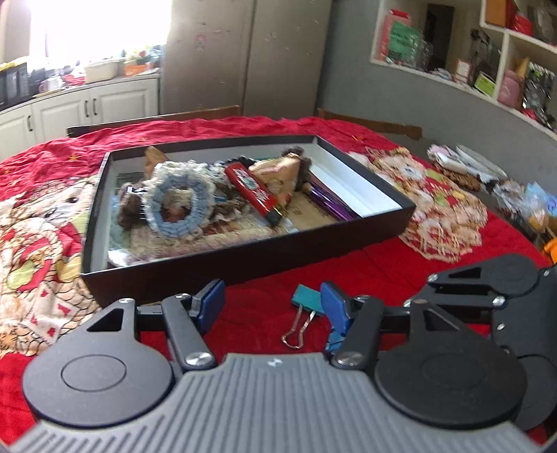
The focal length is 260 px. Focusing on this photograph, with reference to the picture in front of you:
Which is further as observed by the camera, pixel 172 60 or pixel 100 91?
pixel 100 91

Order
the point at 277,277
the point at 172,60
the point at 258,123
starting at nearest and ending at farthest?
the point at 277,277
the point at 258,123
the point at 172,60

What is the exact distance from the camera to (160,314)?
92mm

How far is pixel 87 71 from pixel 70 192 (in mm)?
1550

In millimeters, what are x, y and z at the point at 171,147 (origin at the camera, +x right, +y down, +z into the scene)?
(-138, -98, 315)

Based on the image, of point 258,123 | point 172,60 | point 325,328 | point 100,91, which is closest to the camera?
point 325,328

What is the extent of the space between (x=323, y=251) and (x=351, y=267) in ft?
0.108

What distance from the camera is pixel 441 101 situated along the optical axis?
2.769 feet

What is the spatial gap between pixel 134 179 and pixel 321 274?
0.812ft

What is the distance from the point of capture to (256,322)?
0.172 metres

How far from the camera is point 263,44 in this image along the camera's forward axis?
1.142 metres

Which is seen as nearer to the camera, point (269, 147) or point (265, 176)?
point (265, 176)

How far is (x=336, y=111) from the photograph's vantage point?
142.6 centimetres

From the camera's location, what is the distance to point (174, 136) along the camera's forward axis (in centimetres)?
42.3

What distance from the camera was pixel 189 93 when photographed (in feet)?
3.775

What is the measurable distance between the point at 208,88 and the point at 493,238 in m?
1.322

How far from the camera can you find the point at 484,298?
0.118 m

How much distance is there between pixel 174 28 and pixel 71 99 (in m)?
0.808

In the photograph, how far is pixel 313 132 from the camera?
54.2 cm

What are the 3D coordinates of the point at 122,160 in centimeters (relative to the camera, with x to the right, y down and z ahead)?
(-19.9, -7.9, 28.8)

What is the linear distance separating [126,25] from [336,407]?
87.16 inches

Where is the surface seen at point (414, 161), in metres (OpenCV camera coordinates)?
(0.297, -0.129, 0.488)

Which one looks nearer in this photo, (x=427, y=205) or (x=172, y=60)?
(x=427, y=205)
